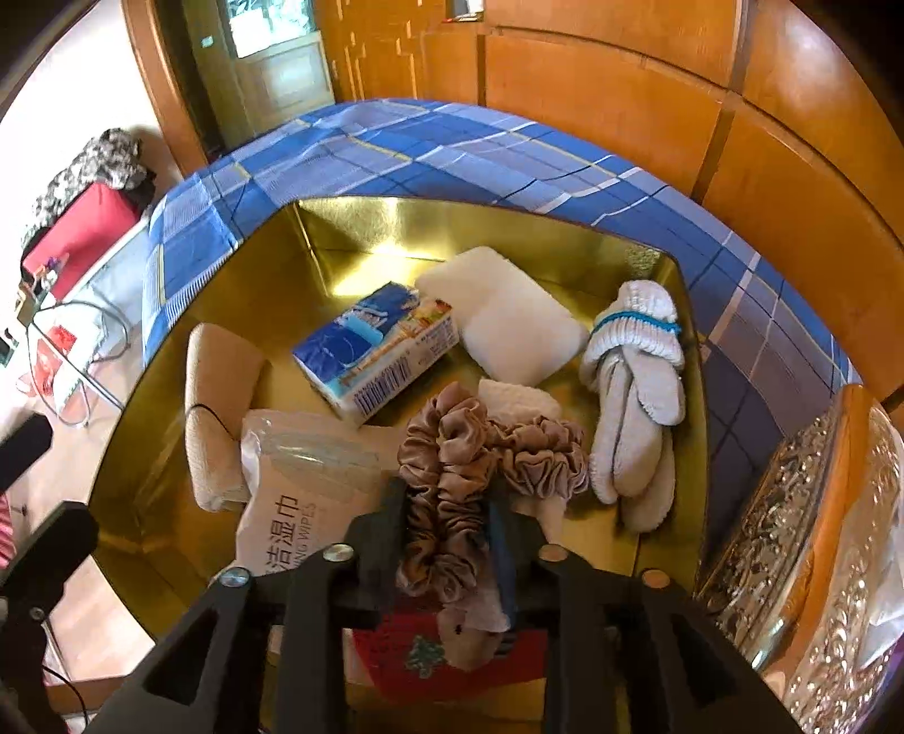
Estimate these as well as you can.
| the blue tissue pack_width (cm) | 7.2 |
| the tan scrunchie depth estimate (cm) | 11.5 |
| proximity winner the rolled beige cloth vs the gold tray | rolled beige cloth |
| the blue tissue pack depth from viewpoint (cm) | 15.8 |
